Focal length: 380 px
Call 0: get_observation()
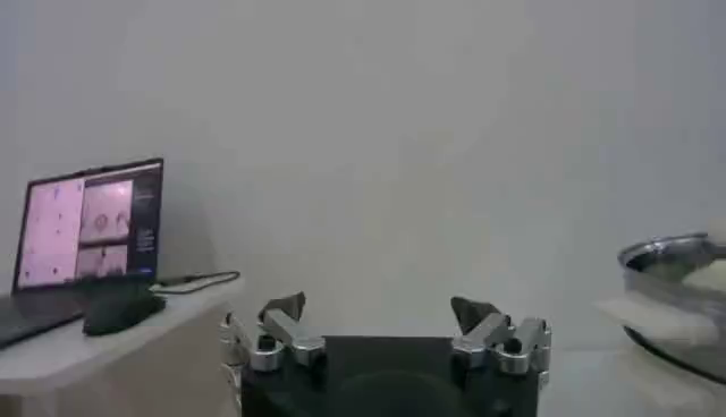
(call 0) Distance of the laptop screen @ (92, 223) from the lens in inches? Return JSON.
{"estimate_in": 29.9}
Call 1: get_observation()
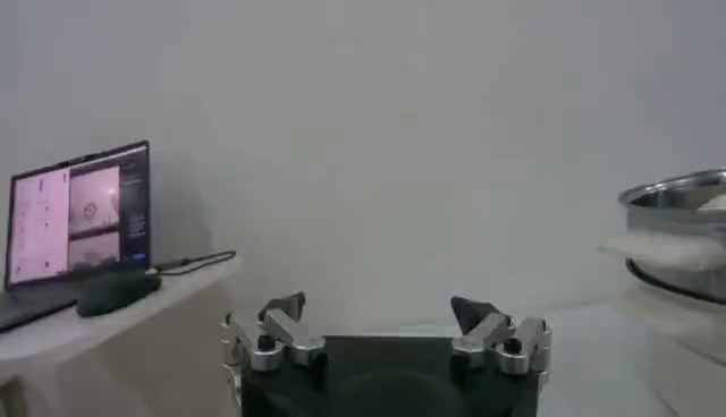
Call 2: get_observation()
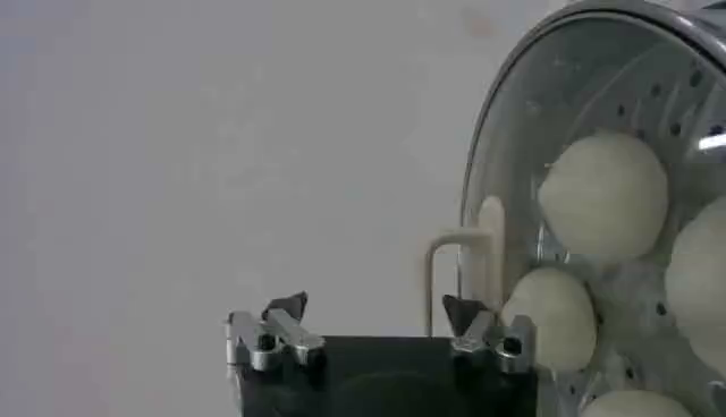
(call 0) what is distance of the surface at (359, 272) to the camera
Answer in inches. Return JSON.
{"estimate_in": 29.7}
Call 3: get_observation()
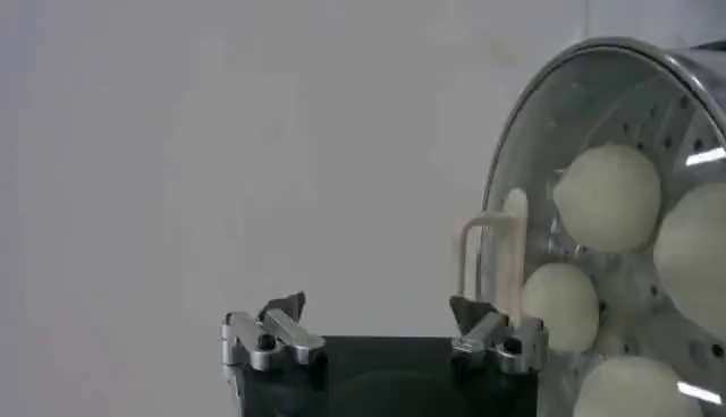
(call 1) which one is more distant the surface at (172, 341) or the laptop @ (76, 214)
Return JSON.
{"estimate": "surface at (172, 341)"}
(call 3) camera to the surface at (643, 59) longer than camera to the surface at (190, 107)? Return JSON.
{"estimate": false}
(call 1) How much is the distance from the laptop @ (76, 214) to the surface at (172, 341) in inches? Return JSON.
{"estimate_in": 13.6}
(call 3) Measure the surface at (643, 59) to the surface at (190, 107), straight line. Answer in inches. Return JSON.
{"estimate_in": 22.4}
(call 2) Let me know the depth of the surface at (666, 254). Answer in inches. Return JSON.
{"estimate_in": 7.7}
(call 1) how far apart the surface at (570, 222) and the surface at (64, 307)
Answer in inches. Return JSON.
{"estimate_in": 31.5}
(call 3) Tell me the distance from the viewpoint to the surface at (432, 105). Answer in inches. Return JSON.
{"estimate_in": 22.4}
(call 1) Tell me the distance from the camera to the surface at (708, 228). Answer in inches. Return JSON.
{"estimate_in": 11.0}
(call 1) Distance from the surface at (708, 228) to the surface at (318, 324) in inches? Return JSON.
{"estimate_in": 25.8}
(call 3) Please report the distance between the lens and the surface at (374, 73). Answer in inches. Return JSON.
{"estimate_in": 22.6}
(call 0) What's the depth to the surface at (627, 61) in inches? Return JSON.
{"estimate_in": 24.1}
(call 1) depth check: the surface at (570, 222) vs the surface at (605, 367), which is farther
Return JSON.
{"estimate": "surface at (570, 222)"}
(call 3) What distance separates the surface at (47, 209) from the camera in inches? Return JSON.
{"estimate_in": 22.2}
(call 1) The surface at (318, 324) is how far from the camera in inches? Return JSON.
{"estimate_in": 30.9}
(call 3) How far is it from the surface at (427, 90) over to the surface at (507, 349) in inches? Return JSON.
{"estimate_in": 19.7}
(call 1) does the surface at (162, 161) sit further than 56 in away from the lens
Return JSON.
{"estimate": false}
